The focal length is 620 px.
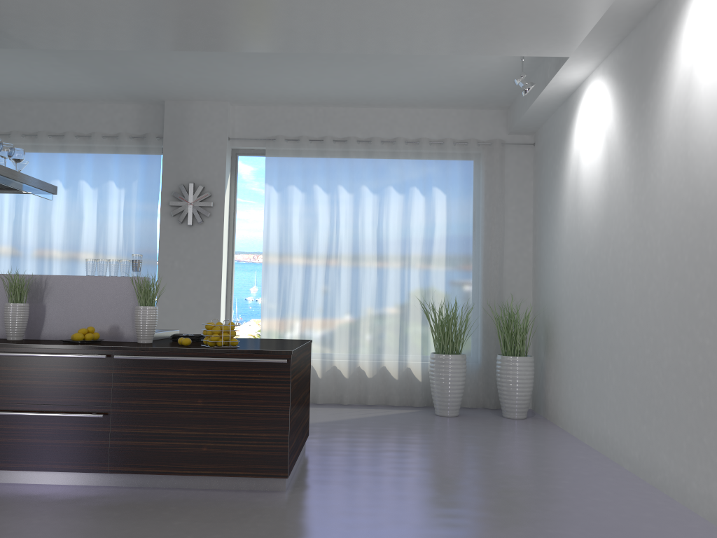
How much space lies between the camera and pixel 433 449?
499 centimetres

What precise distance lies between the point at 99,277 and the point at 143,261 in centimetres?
304

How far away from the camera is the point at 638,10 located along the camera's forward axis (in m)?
4.26

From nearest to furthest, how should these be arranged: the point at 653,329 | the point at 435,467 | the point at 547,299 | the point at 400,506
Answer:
the point at 400,506, the point at 653,329, the point at 435,467, the point at 547,299

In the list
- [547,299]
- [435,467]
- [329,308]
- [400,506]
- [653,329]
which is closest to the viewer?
[400,506]

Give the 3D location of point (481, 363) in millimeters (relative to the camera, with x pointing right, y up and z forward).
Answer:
(1419, -1088, 7171)

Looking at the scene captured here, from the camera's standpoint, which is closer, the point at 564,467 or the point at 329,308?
the point at 564,467

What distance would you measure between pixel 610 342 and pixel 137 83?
5439mm

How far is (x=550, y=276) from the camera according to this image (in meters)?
6.50

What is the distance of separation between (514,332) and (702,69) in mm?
3623

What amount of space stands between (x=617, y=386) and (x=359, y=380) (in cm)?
318

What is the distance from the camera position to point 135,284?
4290 mm

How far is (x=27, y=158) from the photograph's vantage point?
740 cm

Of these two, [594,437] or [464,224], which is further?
[464,224]

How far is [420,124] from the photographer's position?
291 inches

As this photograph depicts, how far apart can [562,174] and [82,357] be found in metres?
4.65

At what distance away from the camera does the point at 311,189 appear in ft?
24.0

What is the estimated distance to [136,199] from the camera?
736 cm

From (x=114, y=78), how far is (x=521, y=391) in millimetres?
5413

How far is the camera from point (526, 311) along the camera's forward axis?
6.75 m

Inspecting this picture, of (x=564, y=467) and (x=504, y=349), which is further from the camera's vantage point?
(x=504, y=349)

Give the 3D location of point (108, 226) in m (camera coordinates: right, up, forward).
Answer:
(-2.95, 0.50, 7.34)

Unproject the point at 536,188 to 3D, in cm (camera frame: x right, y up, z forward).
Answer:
(205, 93, 713)
